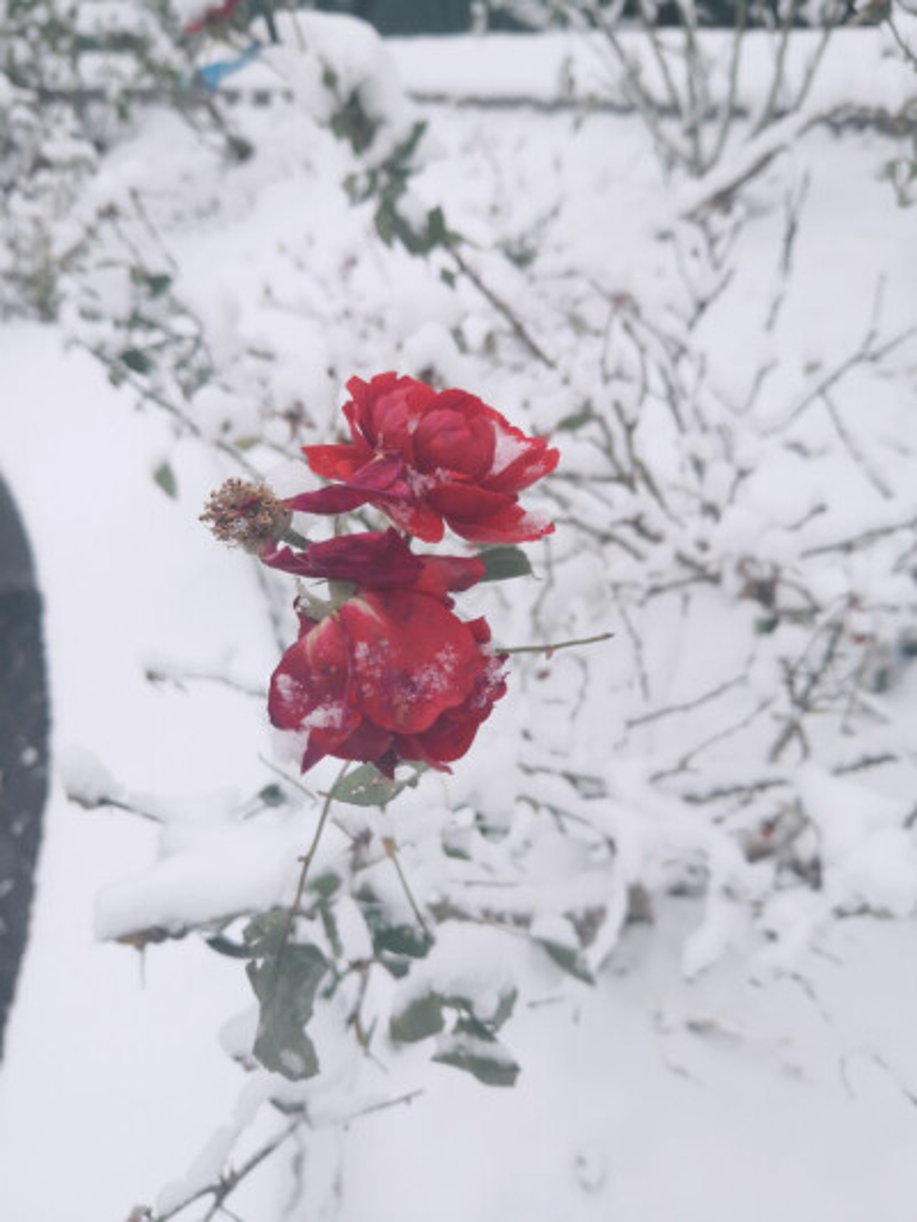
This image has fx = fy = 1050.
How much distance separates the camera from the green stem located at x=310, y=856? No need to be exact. Approximately 0.30 meters.
